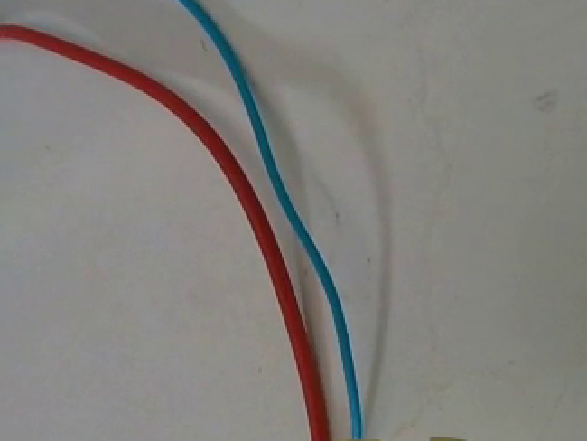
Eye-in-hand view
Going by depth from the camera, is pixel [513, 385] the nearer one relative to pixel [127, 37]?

yes

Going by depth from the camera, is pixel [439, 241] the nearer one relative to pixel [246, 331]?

yes

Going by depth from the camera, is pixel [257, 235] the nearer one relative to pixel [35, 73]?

yes

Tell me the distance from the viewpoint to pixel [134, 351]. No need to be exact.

~0.16 m

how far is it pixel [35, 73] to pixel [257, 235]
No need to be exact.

~0.07 m

